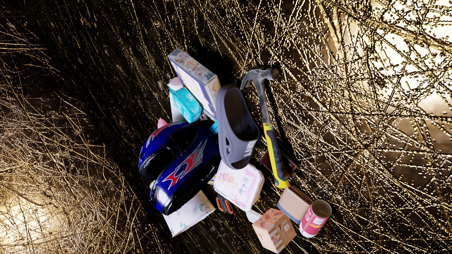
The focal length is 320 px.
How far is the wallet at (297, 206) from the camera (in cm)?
93.3
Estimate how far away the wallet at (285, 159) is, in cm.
90.0
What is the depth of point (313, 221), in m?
0.847
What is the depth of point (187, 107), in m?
0.990
